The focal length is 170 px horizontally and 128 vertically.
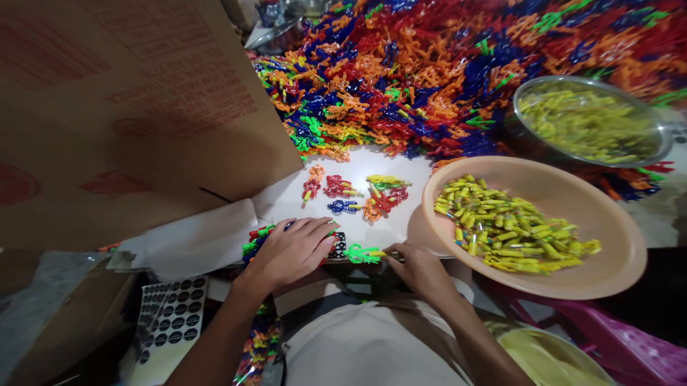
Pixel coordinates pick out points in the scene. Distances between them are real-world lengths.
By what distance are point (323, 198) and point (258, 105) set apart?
30.9 cm

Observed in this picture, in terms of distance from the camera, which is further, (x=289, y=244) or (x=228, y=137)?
(x=228, y=137)

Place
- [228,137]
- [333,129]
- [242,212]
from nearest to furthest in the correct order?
[228,137]
[242,212]
[333,129]

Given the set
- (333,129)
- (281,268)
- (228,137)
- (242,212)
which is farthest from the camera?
(333,129)

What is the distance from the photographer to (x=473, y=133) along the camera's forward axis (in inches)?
19.54

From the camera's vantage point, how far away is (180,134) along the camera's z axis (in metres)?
0.276

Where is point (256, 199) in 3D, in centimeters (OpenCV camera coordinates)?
(-24.2, 2.4, 50.2)

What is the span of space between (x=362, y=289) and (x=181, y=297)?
730 millimetres

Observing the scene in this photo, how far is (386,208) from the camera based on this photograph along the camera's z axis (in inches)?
16.99

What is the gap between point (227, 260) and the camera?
40.4cm

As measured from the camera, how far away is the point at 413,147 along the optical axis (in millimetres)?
560

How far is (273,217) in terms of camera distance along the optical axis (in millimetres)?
468

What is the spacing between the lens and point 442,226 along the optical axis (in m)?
0.399

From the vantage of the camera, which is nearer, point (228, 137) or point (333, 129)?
point (228, 137)

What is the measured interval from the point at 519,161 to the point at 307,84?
2.402ft

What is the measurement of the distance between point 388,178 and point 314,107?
0.383m

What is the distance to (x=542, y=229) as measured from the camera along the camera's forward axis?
0.341 m

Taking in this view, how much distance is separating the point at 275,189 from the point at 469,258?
0.505 metres

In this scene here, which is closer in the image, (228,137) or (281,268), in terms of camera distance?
(281,268)

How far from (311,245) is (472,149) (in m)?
0.542

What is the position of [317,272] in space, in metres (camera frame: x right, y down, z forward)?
(-0.062, 0.316, 0.507)

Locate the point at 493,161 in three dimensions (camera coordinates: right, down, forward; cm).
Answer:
(36.0, -10.0, 38.9)

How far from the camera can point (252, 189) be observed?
0.482 metres
